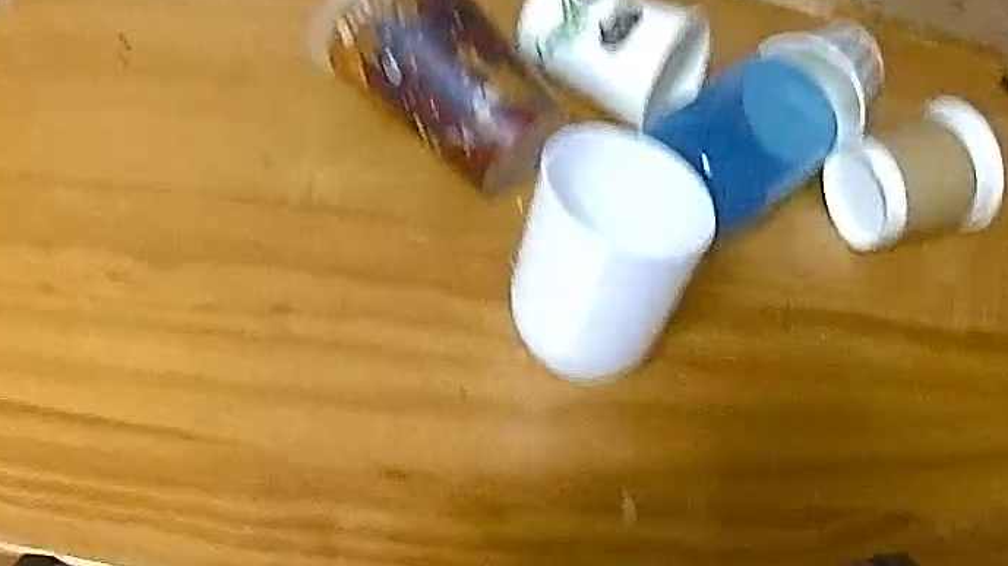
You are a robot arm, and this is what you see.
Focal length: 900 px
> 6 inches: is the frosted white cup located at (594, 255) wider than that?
no
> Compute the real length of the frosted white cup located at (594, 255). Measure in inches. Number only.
4.1
